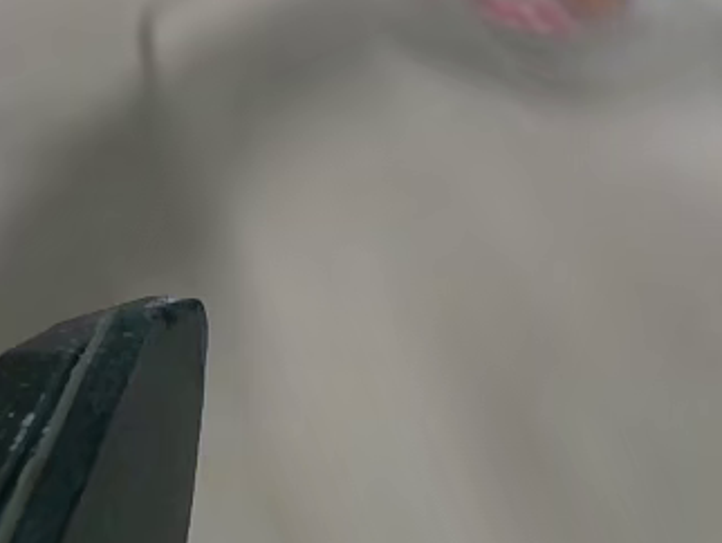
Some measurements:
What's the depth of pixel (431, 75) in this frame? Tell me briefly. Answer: Roughly 365 mm.
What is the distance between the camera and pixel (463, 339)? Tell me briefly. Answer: Close to 261 mm.
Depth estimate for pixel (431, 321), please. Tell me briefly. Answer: It's roughly 267 mm from the lens.
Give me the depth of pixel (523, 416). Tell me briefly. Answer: I'd say 240 mm.
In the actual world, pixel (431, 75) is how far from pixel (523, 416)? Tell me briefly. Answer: Just about 176 mm.
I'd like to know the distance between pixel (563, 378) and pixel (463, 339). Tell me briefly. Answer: 32 mm
